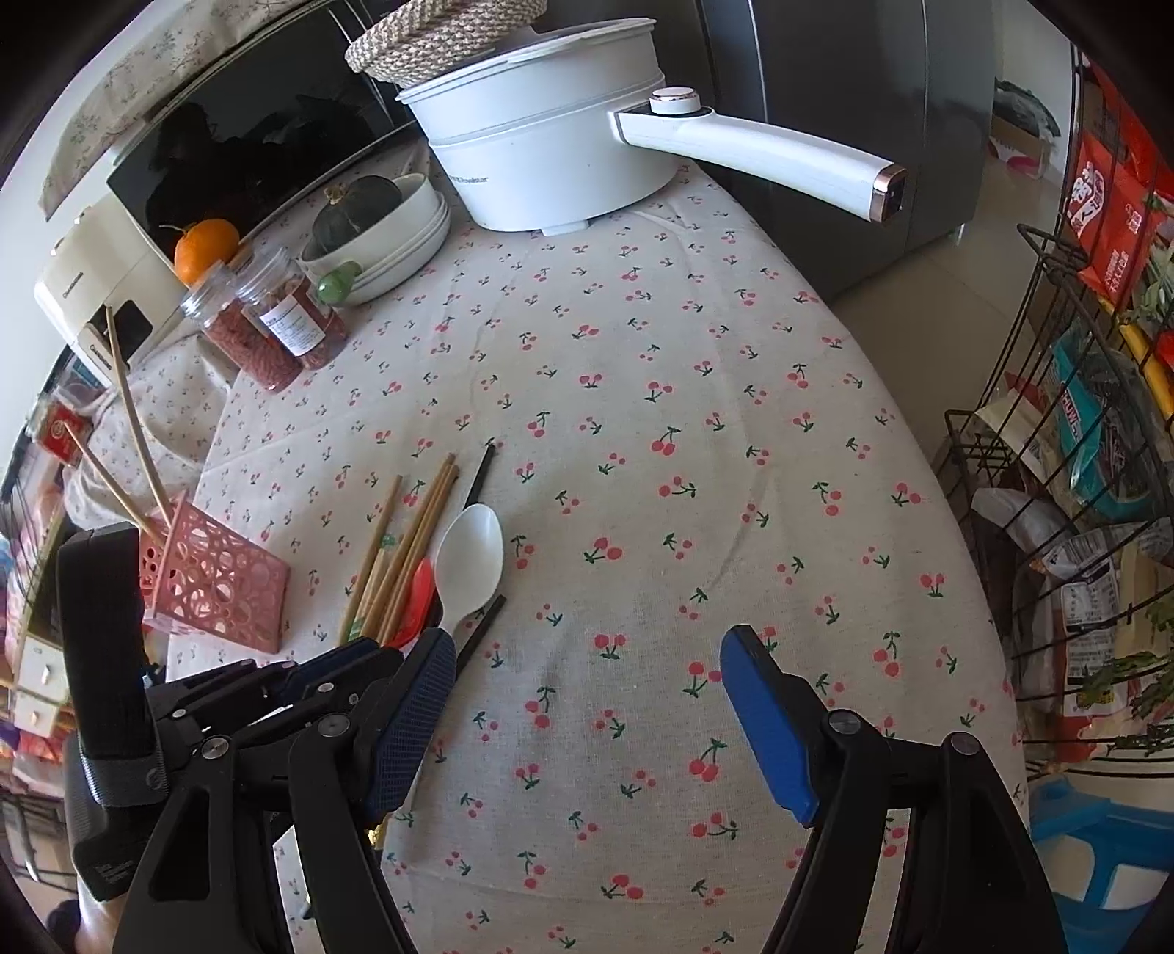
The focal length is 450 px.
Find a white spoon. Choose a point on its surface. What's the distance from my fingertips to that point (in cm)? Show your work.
Where the fingertips would meet: pixel (594, 641), depth ≈ 12.9 cm
White spoon: pixel (470, 555), depth ≈ 22.2 cm
Ahead = object depth - fingertip depth = 22.2 - 12.9 = 9.3 cm
Right of the fingertips ≈ -6.2 cm
Down from the fingertips ≈ -1.7 cm
Straight-line distance = sqrt(ahead^2 + right^2 + down^2) = sqrt(9.3^2 + (-6.2)^2 + (-1.7)^2) = 11.3 cm
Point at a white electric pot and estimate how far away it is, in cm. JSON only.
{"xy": [552, 133], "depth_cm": 24.6}
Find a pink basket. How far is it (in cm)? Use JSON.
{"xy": [213, 584], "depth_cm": 19.6}
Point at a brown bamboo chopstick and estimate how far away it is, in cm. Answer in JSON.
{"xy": [389, 505], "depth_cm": 25.6}
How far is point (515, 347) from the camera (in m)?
0.29
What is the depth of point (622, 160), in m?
0.28
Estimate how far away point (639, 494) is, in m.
0.22
